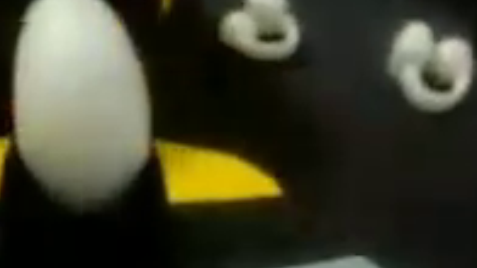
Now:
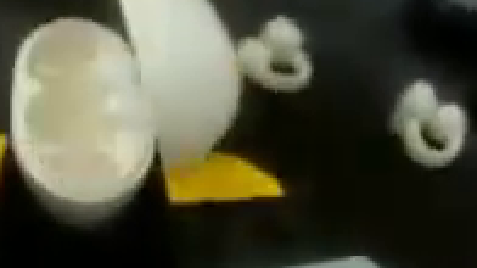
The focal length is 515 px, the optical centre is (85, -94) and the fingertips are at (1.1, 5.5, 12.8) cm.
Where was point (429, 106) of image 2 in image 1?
[427, 48]
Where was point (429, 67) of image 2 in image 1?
[429, 0]
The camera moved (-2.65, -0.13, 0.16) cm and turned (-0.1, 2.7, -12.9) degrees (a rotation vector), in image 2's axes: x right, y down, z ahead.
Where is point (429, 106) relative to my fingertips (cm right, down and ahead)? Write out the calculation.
Match in image 1: (427, 48)
Lens distortion: too large to triangulate
Depth by eye ~ 12.5 cm
Right of the camera ~ 10.7 cm
Down from the camera ~ 6.2 cm
From the fingertips = (right, down, depth) - fingertips = (10.7, 6.2, 12.5) - (1.1, 5.5, 12.8) = (9.6, 0.7, -0.3) cm
Between the fingers? no
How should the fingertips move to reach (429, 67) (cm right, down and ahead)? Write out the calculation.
Match in image 1: (429, 0)
Lens distortion: too large to triangulate
Depth by eye ~ 17.1 cm
Right of the camera ~ 14.2 cm
Down from the camera ~ 6.7 cm
From the fingertips = (right, down, depth) - fingertips = (14.2, 6.7, 17.1) - (1.1, 5.5, 12.8) = (13.1, 1.2, 4.3) cm
Between the fingers? no
